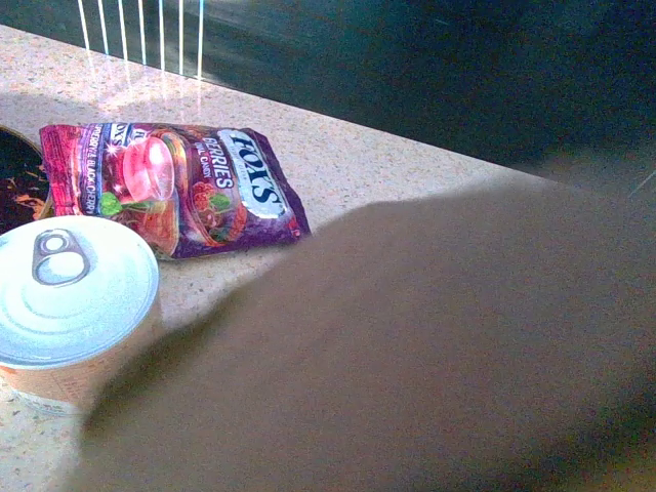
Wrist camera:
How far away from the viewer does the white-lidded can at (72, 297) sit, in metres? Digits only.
0.166
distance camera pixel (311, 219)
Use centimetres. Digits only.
31.7
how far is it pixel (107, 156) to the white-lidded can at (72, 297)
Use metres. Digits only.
0.137
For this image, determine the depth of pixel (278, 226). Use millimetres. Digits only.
273
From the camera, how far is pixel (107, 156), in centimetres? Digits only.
26.7
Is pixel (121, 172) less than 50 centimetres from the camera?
yes
